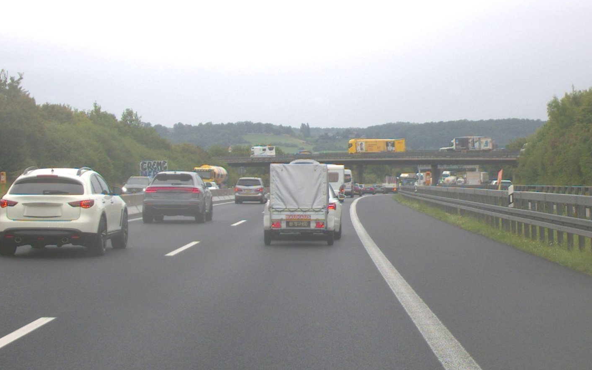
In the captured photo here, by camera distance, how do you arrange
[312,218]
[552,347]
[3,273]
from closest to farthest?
[552,347]
[3,273]
[312,218]

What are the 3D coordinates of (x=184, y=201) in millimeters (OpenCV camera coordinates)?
(-3577, 515, 45981)

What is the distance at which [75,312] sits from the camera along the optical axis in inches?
613

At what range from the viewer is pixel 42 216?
2533 centimetres

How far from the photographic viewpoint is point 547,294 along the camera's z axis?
18656 mm

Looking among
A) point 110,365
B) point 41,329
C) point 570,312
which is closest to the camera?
point 110,365

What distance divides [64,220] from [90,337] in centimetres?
1211

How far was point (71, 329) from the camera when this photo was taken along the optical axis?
1440 centimetres

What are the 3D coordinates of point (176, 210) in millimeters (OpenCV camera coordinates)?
(-3847, 804, 46038)

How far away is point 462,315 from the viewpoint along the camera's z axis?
1590 centimetres

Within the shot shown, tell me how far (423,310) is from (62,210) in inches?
415

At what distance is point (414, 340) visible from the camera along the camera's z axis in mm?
13219

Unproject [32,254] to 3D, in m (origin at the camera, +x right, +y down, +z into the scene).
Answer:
(-4.85, 1.27, 26.46)

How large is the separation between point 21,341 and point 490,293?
7.57m

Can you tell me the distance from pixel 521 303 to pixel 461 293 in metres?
1.38

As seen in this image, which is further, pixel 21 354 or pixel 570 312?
pixel 570 312

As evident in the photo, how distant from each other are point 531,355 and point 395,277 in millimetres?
9369

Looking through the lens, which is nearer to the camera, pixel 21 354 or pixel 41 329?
pixel 21 354

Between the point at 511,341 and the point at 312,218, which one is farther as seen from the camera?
the point at 312,218

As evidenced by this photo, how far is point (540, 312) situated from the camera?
16133mm

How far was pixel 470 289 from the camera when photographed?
63.6ft

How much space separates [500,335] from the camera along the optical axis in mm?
13801

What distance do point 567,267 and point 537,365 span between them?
502 inches
